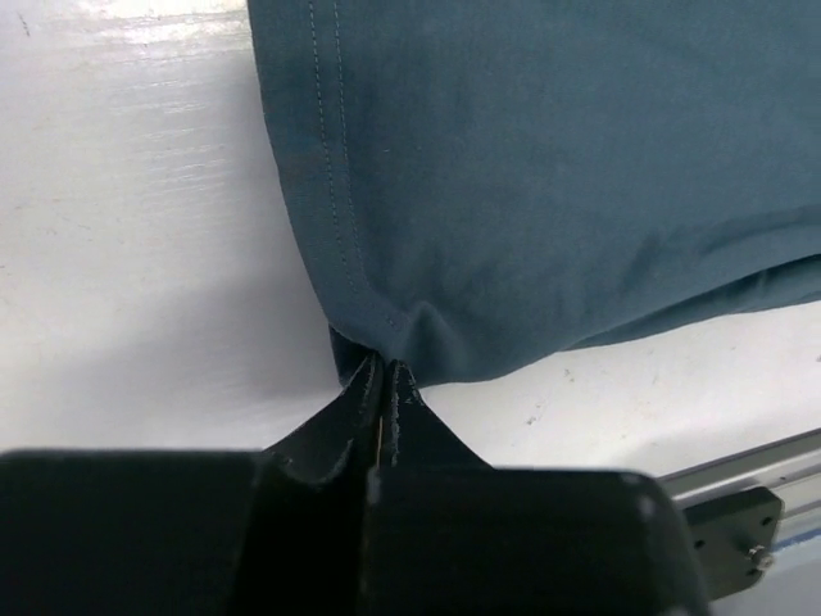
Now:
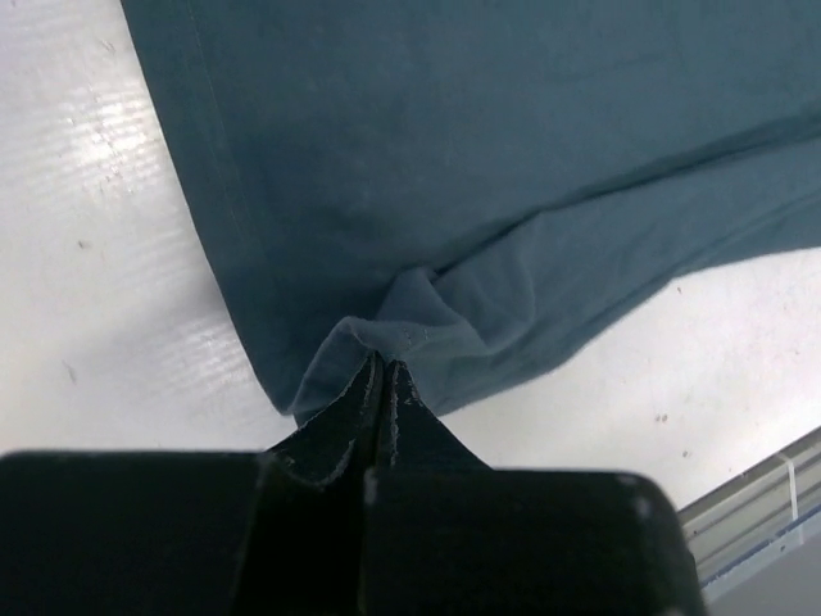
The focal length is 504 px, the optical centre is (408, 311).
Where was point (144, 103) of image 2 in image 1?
out of view
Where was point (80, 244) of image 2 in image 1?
out of view
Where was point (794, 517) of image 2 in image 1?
out of view
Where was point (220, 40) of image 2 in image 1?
out of view
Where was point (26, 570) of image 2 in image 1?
on the gripper
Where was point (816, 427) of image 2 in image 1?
out of view
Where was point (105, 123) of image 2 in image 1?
out of view
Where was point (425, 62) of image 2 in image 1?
out of view
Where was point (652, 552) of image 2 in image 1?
on the gripper
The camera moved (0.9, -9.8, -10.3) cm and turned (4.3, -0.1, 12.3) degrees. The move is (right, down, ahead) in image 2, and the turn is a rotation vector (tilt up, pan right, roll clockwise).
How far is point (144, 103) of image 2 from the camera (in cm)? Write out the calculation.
Same point in image 1: out of view, so can't triangulate
Depth by eye ≈ 17.9 cm
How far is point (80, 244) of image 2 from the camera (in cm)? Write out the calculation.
Same point in image 1: out of view, so can't triangulate
Depth by eye ≈ 18.5 cm
